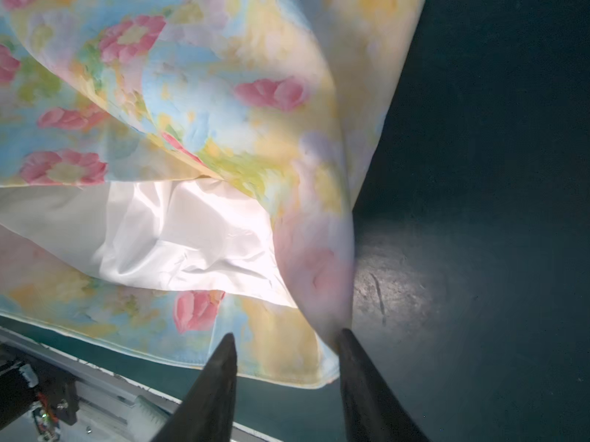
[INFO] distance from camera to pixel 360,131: 0.156 m
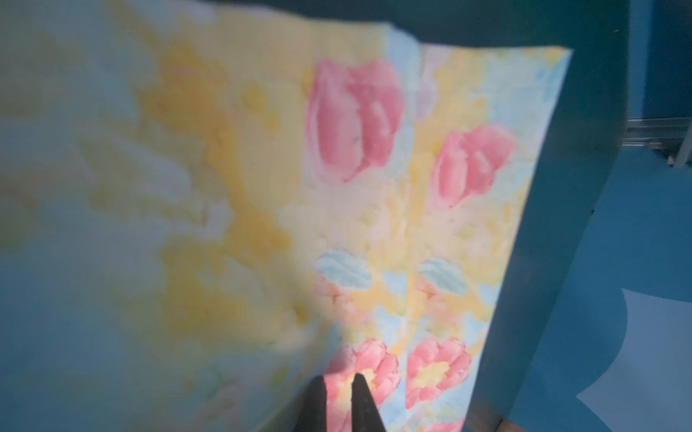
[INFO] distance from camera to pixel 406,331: 0.117 m
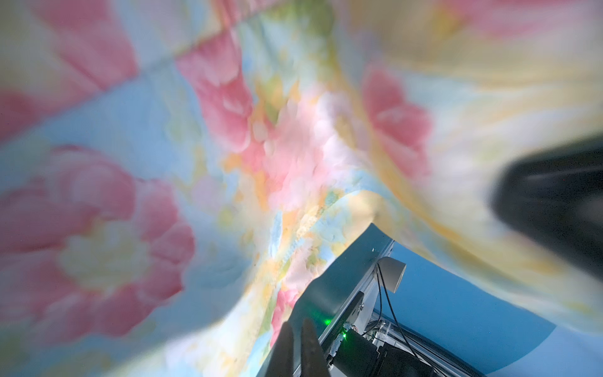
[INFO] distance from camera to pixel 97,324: 0.066 m
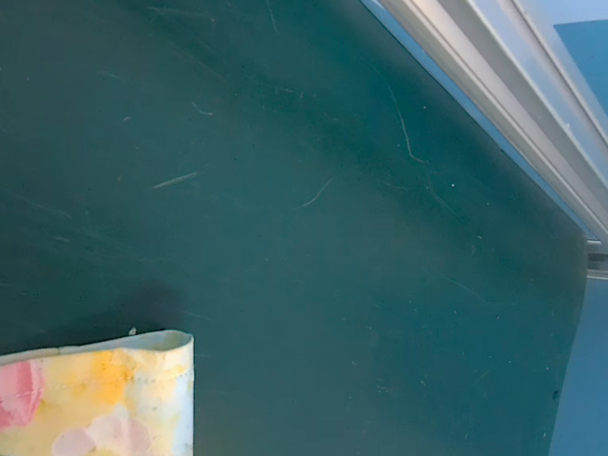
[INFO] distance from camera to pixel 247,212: 0.254 m
